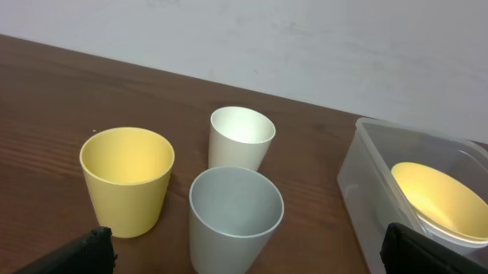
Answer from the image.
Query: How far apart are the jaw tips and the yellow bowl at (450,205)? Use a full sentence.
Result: The gap between the jaw tips and the yellow bowl at (450,205) is about 37.1 cm.
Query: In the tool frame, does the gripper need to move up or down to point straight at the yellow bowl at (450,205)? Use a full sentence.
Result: In gripper coordinates, pointing straight at the yellow bowl at (450,205) requires the gripper to move down.
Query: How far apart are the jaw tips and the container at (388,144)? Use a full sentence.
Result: The gap between the jaw tips and the container at (388,144) is about 34.6 cm.
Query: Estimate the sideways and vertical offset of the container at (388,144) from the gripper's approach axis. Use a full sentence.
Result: In the gripper's frame, pointing the fingers straight at the container at (388,144) calls for a shift of 19.7 cm right and 9.9 cm down.
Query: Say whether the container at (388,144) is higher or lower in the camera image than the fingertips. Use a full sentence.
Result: The container at (388,144) is higher in the camera image.
